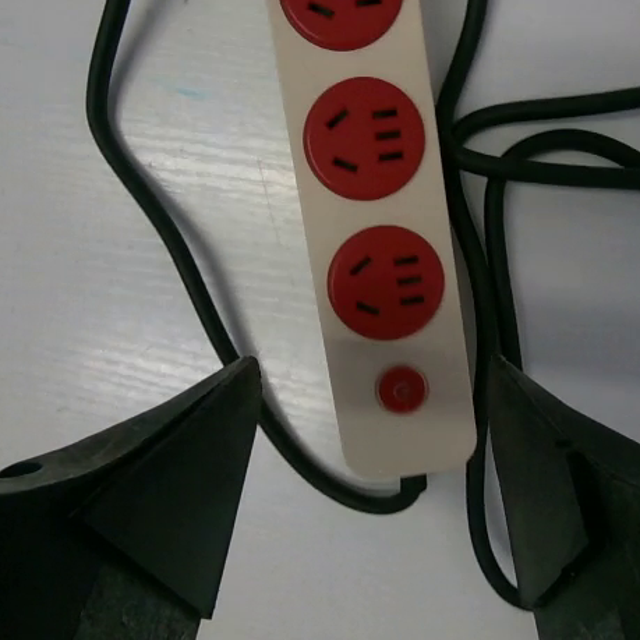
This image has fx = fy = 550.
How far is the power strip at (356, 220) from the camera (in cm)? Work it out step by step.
Actual span ≈ 4.3 cm
Edges: (306, 227), (445, 208)
Span in the image = sqrt((445 - 306)^2 + (227 - 208)^2) = 140 px
Depth = focal length * actual span / span in the image = 550 * 4.3 / 140 = 16.9 cm
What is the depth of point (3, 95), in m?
0.204
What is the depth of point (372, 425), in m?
0.181
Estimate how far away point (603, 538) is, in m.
0.066
